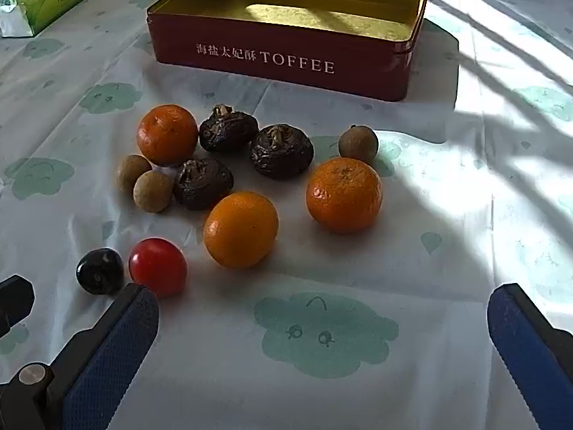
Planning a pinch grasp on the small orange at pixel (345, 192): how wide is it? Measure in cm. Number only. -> 4.0
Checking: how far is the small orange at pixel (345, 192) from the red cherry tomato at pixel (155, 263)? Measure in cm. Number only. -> 10.2
